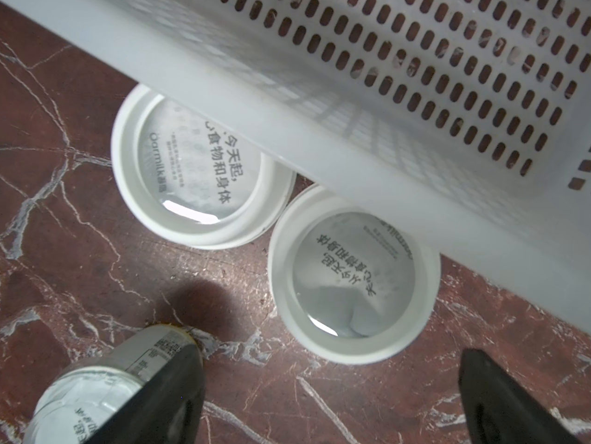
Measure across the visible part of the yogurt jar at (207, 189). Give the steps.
Actual size ≈ 6.7 cm
Edges: (111, 139), (272, 224)
Size in the image = √((272 − 111)² + (224 − 139)²) = 182 px
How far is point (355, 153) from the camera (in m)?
0.090
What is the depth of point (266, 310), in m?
0.206
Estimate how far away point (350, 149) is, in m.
0.091
